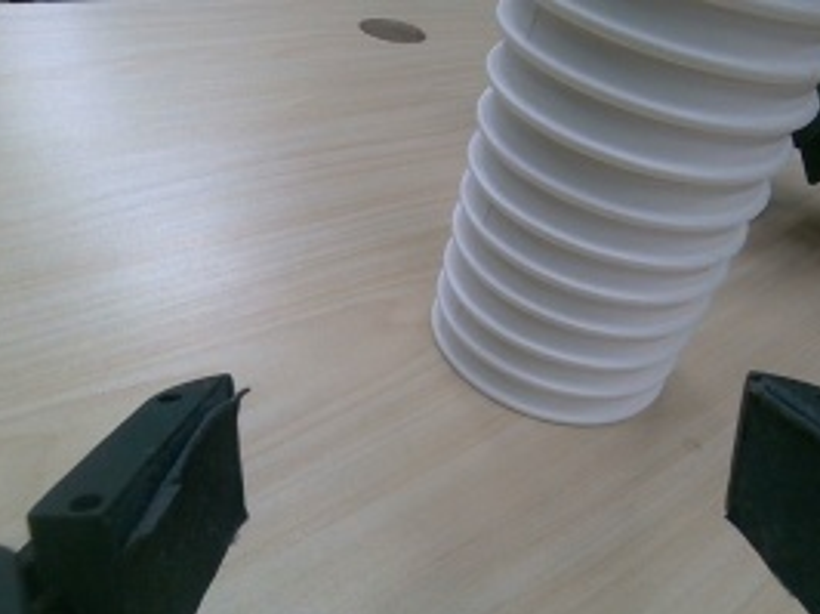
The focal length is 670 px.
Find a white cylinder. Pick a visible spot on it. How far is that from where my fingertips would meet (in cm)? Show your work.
Where the fingertips would meet: pixel (476, 415), depth ≈ 11.4 cm
White cylinder: pixel (648, 100), depth ≈ 15.4 cm
Ahead = object depth − fingertip depth = 15.4 − 11.4 = 4.0 cm
Right of the fingertips ≈ 4.3 cm
Down from the fingertips ≈ -7.0 cm
Straight-line distance = √(ahead² + right² + down²) = √(4.0² + 4.3² + (-7.0)²) = 9.1 cm
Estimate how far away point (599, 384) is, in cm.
21.0
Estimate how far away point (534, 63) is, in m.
0.162
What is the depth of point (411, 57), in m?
0.444
